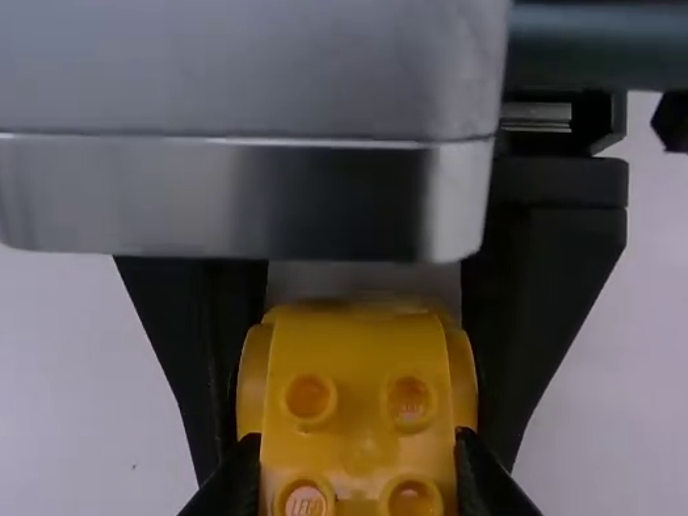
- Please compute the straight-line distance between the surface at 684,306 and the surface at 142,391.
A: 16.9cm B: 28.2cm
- A
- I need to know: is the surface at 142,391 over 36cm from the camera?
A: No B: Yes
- A
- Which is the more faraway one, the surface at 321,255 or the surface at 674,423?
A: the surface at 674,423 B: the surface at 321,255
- A
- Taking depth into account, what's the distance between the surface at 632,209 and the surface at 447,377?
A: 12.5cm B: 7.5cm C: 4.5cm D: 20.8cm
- A
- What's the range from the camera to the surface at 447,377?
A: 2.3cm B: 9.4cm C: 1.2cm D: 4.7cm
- B
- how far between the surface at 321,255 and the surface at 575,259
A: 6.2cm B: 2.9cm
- A
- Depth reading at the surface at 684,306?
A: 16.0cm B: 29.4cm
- A
